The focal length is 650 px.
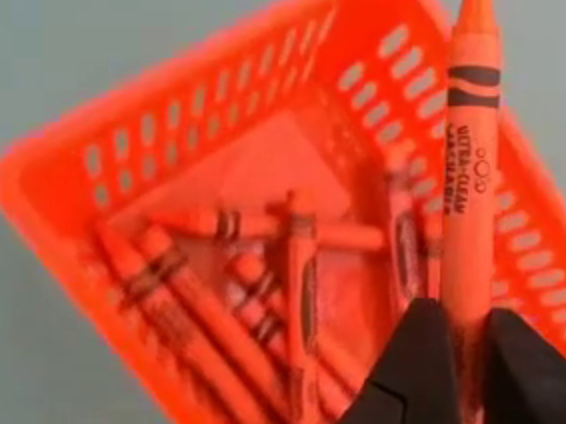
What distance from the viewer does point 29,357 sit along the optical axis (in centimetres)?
17.9

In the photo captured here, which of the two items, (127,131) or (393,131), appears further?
(393,131)

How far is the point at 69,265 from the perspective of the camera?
5.15 inches

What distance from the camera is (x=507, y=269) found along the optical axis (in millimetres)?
196

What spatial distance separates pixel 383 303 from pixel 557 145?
0.100 meters

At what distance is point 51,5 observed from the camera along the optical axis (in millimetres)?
196

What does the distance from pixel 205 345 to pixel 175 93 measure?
70 millimetres

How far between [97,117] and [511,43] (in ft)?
0.554

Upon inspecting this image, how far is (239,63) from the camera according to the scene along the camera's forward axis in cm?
15.7

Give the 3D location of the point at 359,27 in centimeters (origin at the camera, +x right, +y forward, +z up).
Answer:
(2.2, 18.4, 5.2)

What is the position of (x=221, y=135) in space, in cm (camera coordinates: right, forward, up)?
(-1.6, 19.1, 2.2)

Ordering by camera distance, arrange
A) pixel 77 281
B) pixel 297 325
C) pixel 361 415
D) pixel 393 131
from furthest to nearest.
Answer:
pixel 393 131, pixel 297 325, pixel 77 281, pixel 361 415

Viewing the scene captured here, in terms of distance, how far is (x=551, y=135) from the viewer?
24.1 centimetres

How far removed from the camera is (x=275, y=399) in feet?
0.599

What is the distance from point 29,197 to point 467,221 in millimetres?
84

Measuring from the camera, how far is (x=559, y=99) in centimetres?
24.5

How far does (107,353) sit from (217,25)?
0.102 meters

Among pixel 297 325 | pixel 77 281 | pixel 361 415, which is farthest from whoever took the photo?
pixel 297 325

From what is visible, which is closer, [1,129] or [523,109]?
[1,129]

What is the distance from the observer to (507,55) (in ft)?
0.790

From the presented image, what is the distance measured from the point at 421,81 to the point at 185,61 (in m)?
0.078

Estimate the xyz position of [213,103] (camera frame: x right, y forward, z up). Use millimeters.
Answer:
(-16, 166, 27)

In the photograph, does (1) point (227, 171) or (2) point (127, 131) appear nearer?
(2) point (127, 131)
